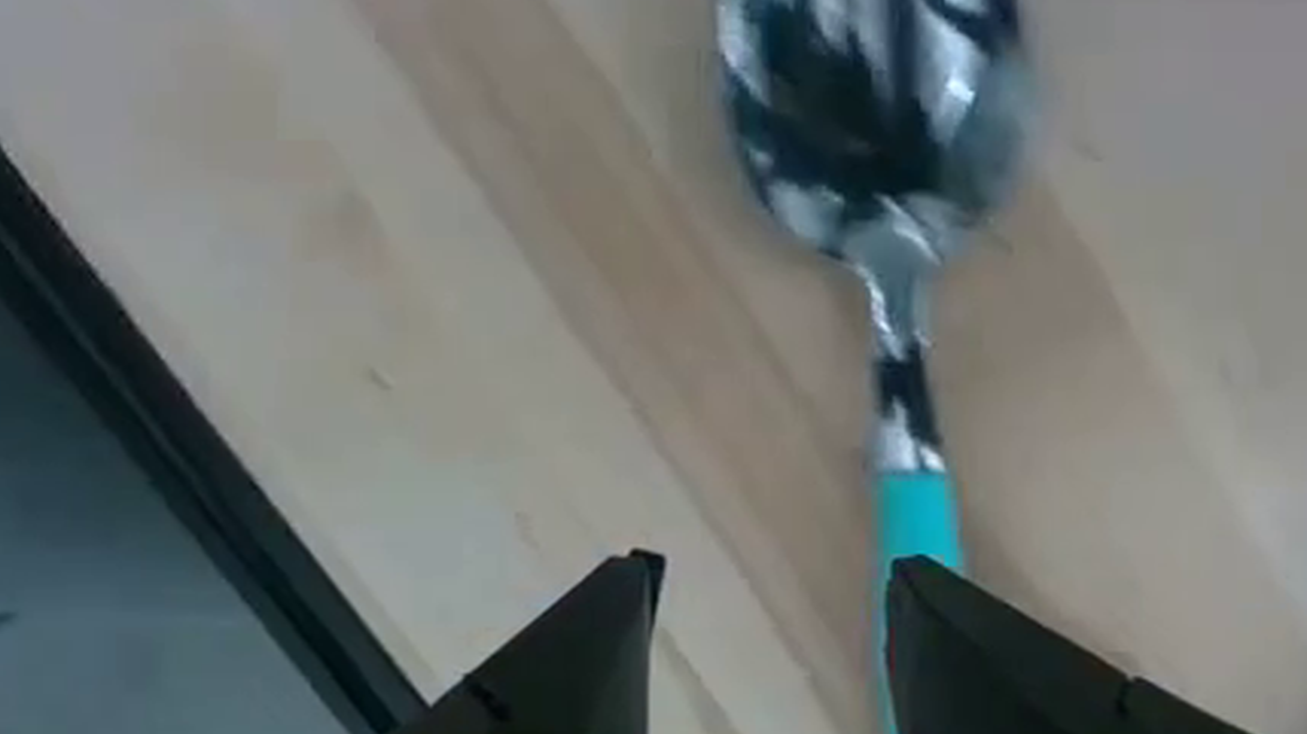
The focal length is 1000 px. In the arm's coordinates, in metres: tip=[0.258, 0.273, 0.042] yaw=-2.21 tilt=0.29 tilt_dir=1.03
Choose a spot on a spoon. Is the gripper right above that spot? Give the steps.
Spoon: at (866, 13)
Where the gripper would land: (853, 453)
Gap right in the picture ≈ -0.001 m
Gap up in the picture ≈ 0.062 m
Picture right, in the arm's axes = (cos(yaw), sin(yaw)) = (cos(-2.21), sin(-2.21)) = (-0.597, -0.803)
Picture up, in the arm's axes = (-sin(yaw), cos(yaw)) = (0.803, -0.597)
Move = gap right × picture right + gap up × picture up = -0.001 × (-0.597, -0.803) + 0.062 × (0.803, -0.597) = (0.050, -0.036) m
Goal = tip + move = (0.258, 0.273) + (0.050, -0.036) = (0.308, 0.237) m
Length of the move = √(0.050² + (-0.036)²) = 0.062 m
Lined up (within 0.02 m)? 0.062 ≥ 0.02, so no
